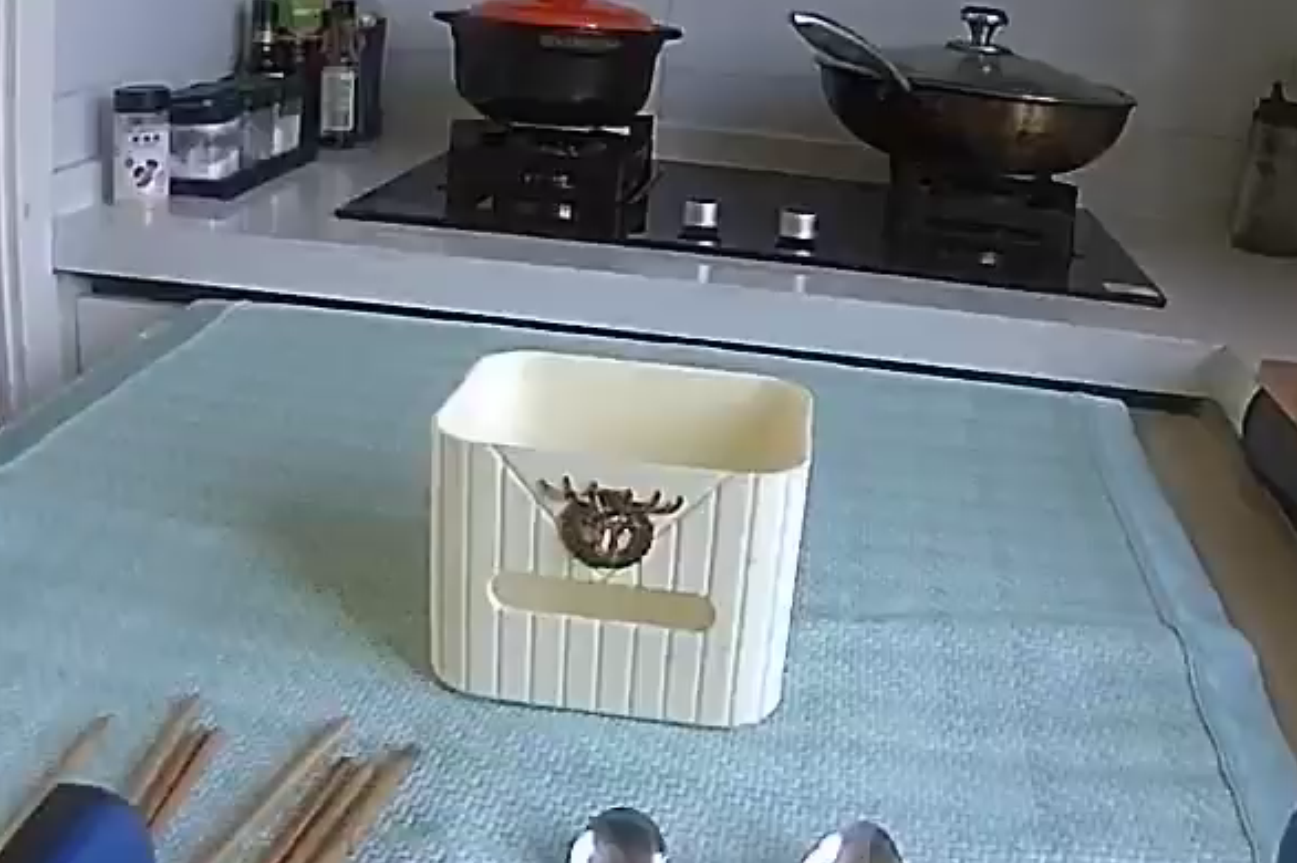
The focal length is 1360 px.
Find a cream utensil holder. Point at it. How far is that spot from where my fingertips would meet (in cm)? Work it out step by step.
Where the fingertips would meet: pixel (720, 764), depth ≈ 12.9 cm
Cream utensil holder: pixel (614, 501), depth ≈ 55.9 cm
Forward = object depth - fingertip depth = 55.9 - 12.9 = 43.0 cm
Right of the fingertips ≈ -4.0 cm
Down from the fingertips ≈ 1.0 cm
Straight-line distance = √(forward² + right² + down²) = √(43.0² + (-4.0)² + 1.0²) = 43.2 cm
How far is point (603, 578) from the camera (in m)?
0.57
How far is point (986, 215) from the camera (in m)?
1.28
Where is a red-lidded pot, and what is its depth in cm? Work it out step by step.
Position in the image: (565, 52)
Edges: (454, 49), (658, 49)
Size in pixels = 658 - 454 = 204 px
Physical size ≈ 20.4 cm
Depth = focal length · physical size / size in pixels = 1360 · 20.4 / 204 = 136.0 cm
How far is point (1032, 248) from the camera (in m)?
1.27
